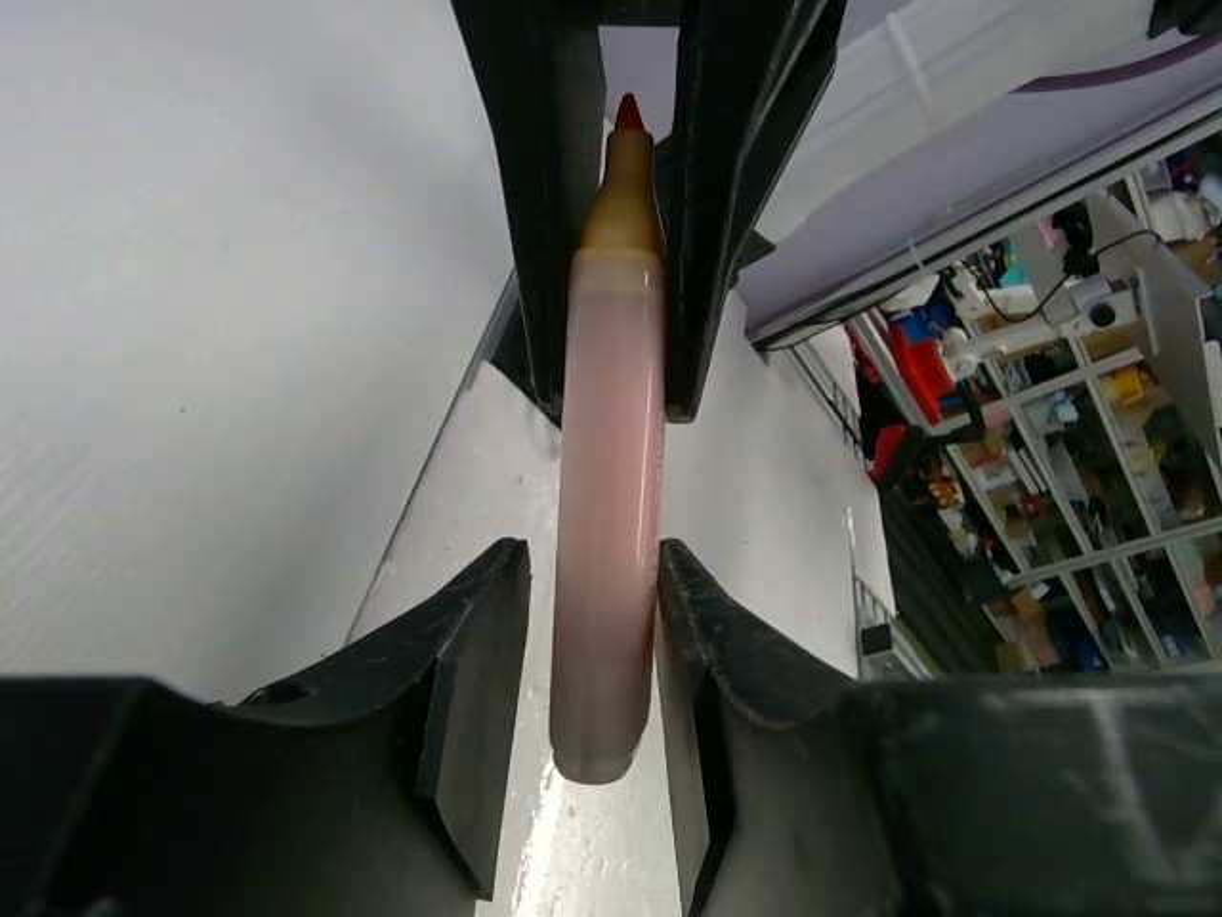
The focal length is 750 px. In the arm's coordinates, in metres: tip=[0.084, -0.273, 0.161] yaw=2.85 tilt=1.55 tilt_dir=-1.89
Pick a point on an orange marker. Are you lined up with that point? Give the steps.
Orange marker: at (613, 421)
Where the gripper would land if it went straight down: (206, 720)
Offset right in the image ≈ -0.032 m, after correcting for the viewing angle (in raw pixels, the point is right of the landing spot)
Offset up in the image ≈ -0.007 m, after correcting for the viewing angle (in raw pixels, the point is above the landing spot)
Image right, in the arm's axes = (cos(yaw), sin(yaw)) = (cos(2.85), sin(2.85)) = (-0.958, 0.287)
Image up, in the arm's axes = (-sin(yaw), cos(yaw)) = (-0.287, -0.958)
Move = offset right * image right + offset up * image up = -0.032 * (-0.958, 0.287) + (-0.007) * (-0.287, -0.958) = (0.033, -0.002) m
Goal = tip + move = (0.084, -0.273) + (0.033, -0.002) = (0.117, -0.275) m
Length of the move = sqrt(0.033^2 + (-0.002)^2) = 0.033 m
Lined up (within 0.02 m)? 0.033 >= 0.02, so no
